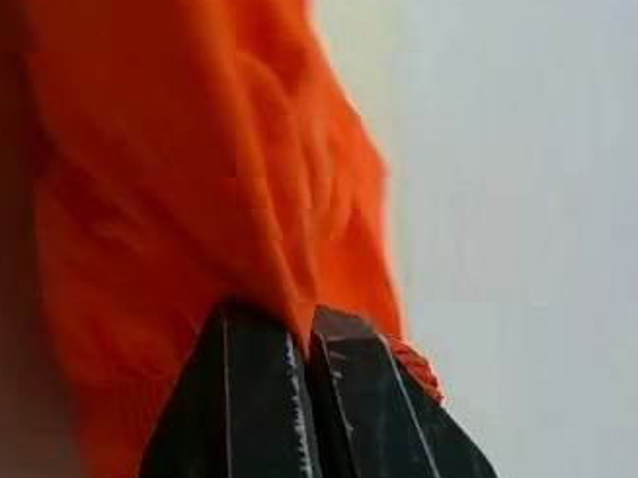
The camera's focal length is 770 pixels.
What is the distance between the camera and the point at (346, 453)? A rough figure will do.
6 centimeters
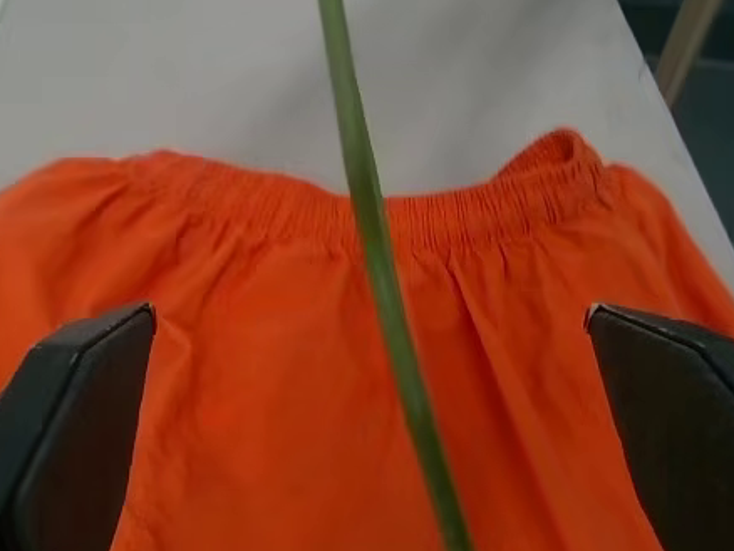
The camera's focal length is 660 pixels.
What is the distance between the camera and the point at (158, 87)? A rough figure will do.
37 centimeters
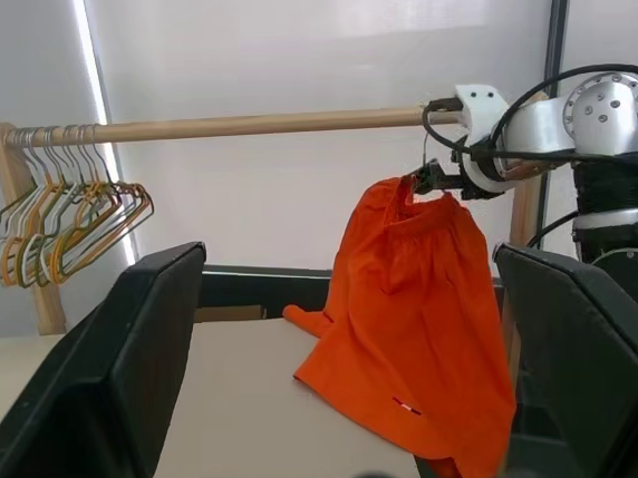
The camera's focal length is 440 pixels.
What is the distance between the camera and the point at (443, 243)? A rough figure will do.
55 centimeters
